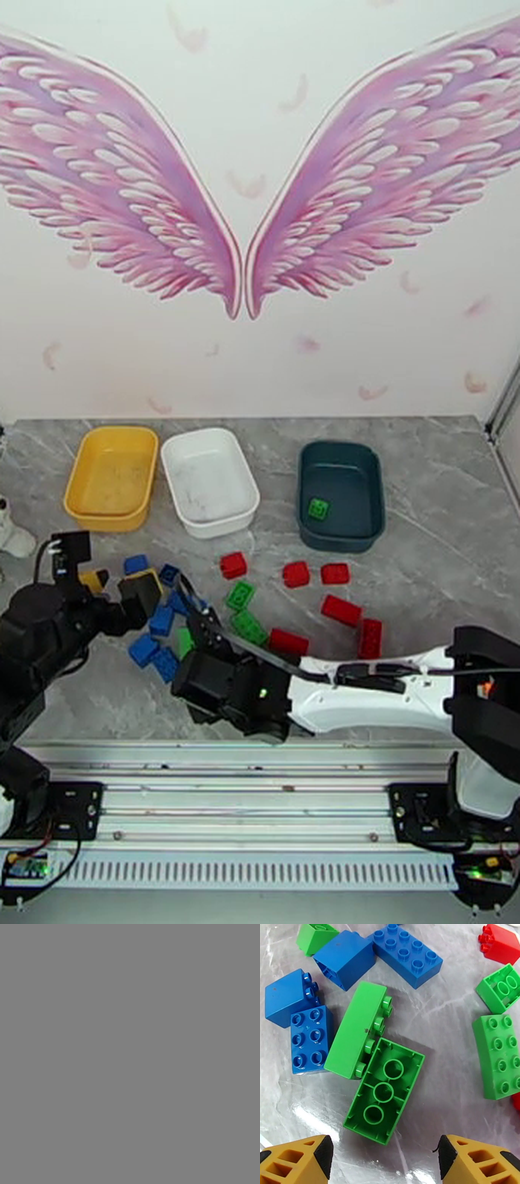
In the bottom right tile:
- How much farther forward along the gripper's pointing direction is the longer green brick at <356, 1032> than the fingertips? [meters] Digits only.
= 0.046
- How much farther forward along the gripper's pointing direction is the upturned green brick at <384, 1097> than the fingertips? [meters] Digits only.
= 0.028
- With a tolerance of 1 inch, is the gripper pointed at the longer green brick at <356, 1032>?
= Nope.
